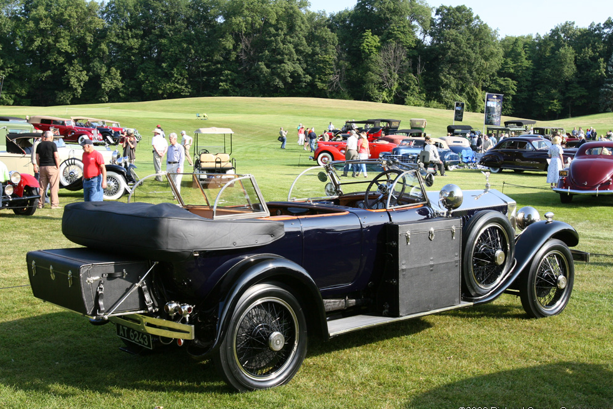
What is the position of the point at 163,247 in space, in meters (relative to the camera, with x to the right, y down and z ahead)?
(-0.93, 0.28, 3.57)

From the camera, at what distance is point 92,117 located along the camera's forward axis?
163 feet

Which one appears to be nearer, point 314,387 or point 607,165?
point 314,387

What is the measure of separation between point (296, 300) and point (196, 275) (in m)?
0.79

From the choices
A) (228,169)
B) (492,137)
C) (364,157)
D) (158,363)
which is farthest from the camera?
(492,137)

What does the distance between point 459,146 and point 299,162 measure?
857 cm

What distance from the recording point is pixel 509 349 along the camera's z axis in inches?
192

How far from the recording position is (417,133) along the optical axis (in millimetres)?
33803

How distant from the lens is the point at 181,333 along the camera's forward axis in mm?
3673

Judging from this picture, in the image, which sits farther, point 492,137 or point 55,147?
point 492,137

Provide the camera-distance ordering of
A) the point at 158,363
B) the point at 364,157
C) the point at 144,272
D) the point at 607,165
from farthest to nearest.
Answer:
the point at 364,157, the point at 607,165, the point at 158,363, the point at 144,272

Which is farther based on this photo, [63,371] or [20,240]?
[20,240]

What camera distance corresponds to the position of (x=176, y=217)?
3.66 m

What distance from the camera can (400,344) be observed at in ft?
16.5

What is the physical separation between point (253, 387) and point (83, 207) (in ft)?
6.09

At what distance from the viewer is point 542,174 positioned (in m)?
24.8

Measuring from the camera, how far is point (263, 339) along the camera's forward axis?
13.2 feet

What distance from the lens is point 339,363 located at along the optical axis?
4583mm

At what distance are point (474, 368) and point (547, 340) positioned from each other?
3.67 feet

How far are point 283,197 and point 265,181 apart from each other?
12.1 feet

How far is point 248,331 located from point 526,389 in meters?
2.09

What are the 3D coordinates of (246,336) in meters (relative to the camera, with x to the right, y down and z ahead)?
(-0.43, 0.96, 3.95)

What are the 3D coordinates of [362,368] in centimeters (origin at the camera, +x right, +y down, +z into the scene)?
(45, 133, 444)
